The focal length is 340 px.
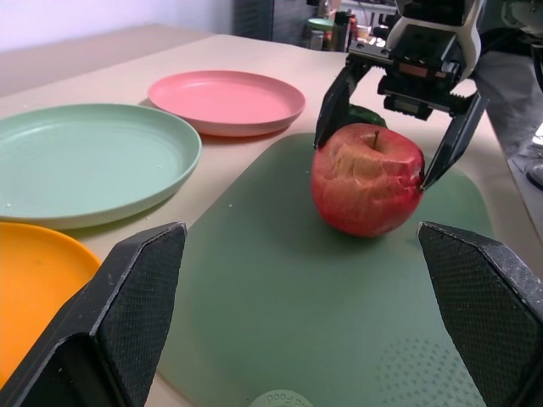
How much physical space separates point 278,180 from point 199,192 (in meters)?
0.070

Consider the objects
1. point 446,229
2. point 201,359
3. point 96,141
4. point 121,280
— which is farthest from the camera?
point 96,141

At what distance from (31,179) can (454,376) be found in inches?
12.46

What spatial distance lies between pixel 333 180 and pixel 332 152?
0.020 metres

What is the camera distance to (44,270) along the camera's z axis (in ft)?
0.622

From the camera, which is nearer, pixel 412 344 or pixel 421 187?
pixel 412 344

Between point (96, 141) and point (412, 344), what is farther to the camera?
point (96, 141)

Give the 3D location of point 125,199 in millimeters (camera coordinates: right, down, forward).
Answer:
(-110, -3, 254)

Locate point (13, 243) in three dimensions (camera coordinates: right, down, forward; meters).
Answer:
(-0.155, 0.024, 0.198)

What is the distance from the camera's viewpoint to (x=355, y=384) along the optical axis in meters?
0.158

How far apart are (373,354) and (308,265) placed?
67mm

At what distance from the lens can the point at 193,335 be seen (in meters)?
0.171

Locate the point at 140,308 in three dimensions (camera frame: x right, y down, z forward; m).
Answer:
(-0.027, 0.022, 0.069)

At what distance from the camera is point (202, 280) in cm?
20.2

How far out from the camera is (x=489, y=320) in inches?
2.71

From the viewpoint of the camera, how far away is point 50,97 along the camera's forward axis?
40.8 centimetres

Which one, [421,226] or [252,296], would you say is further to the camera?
[252,296]

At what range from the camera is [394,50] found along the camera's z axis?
9.06 inches

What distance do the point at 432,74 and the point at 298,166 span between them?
137 mm

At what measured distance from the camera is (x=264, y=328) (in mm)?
178

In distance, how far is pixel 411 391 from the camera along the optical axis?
0.516 ft

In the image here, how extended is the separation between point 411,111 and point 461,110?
0.044 meters

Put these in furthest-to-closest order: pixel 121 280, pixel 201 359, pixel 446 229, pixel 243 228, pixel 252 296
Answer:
pixel 243 228 > pixel 252 296 > pixel 201 359 > pixel 446 229 > pixel 121 280
